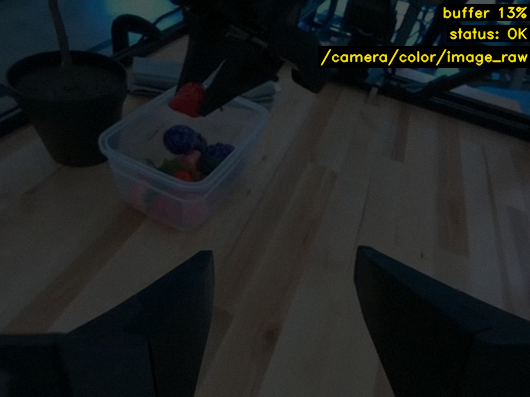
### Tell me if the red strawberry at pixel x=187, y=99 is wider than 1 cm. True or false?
true

